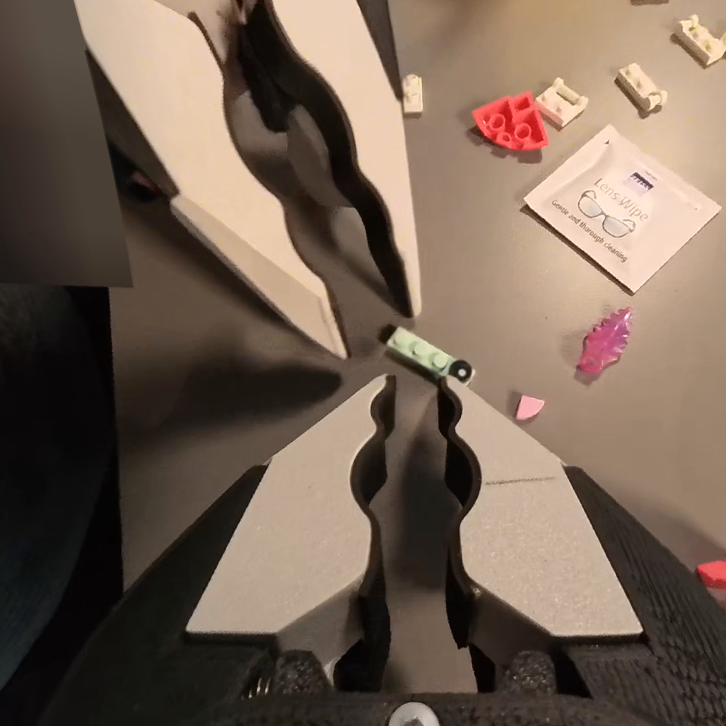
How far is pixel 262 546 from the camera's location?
0.253ft

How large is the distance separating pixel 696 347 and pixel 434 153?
0.126 meters

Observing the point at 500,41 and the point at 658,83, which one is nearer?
the point at 658,83

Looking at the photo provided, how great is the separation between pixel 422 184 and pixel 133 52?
10.3 cm

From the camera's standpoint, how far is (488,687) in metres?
0.117

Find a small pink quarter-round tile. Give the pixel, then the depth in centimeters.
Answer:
(528,406), 14.6 centimeters

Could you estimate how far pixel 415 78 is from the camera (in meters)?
0.204

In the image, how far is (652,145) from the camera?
0.588ft

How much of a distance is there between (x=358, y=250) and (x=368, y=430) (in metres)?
0.097

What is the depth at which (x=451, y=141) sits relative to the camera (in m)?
0.195

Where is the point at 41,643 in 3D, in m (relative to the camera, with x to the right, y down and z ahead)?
(-0.152, 0.135, 0.219)

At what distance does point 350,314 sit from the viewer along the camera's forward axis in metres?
0.173

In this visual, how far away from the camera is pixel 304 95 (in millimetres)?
145

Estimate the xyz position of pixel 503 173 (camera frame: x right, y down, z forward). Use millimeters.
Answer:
(58, -74, 185)

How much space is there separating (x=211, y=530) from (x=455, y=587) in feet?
0.146

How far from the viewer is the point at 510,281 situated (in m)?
0.167
